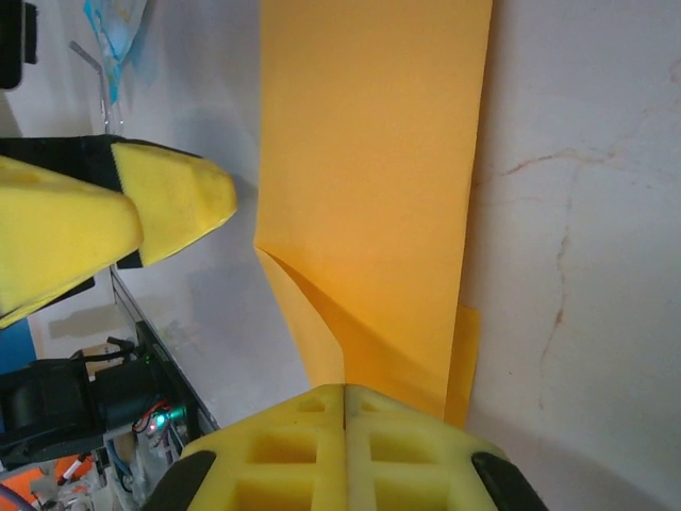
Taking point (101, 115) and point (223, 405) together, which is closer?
point (223, 405)

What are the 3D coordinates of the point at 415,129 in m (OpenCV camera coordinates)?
(0.021, -0.035, 0.115)

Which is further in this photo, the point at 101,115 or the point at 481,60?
the point at 101,115

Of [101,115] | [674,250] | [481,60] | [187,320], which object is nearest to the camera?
[674,250]

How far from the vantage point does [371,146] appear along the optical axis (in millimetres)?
129

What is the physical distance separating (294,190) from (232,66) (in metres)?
0.08

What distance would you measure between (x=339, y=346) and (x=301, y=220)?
0.175 ft

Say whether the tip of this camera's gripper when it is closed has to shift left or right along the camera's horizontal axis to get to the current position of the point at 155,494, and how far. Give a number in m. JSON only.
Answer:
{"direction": "left", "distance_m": 0.025}

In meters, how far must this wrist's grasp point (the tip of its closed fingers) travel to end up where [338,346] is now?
0.05

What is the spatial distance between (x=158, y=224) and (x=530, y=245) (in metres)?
0.16

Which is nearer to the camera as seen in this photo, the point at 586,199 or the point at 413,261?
the point at 586,199

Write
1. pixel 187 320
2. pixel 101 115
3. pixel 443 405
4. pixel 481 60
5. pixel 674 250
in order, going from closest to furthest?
pixel 674 250 → pixel 481 60 → pixel 443 405 → pixel 187 320 → pixel 101 115

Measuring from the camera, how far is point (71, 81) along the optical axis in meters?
0.59

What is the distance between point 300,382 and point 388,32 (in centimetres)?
15.3

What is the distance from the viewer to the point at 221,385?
305mm

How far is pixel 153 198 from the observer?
0.19 m

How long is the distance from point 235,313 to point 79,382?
245mm

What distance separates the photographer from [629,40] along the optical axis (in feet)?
0.24

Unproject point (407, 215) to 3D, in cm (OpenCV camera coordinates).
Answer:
(2.0, -1.2, 12.2)

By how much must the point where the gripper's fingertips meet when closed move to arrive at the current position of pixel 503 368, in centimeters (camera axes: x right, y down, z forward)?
(4.1, -0.5, 1.2)

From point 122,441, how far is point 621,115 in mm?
938

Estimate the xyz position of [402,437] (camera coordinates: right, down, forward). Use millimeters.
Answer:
(11, 31, 72)

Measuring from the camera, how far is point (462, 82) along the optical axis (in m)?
0.10

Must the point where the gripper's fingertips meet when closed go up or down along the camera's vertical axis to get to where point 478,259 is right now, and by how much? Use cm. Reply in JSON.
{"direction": "up", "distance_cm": 3.3}

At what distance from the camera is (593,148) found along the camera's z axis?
0.263 ft

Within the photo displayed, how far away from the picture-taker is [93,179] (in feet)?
0.63

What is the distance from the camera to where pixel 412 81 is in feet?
0.37
